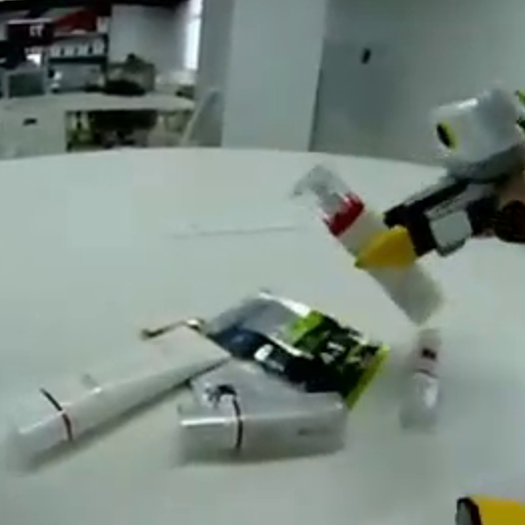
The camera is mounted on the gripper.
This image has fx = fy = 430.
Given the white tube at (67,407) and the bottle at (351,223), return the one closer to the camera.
The white tube
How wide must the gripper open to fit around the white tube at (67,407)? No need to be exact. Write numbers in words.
Four centimetres
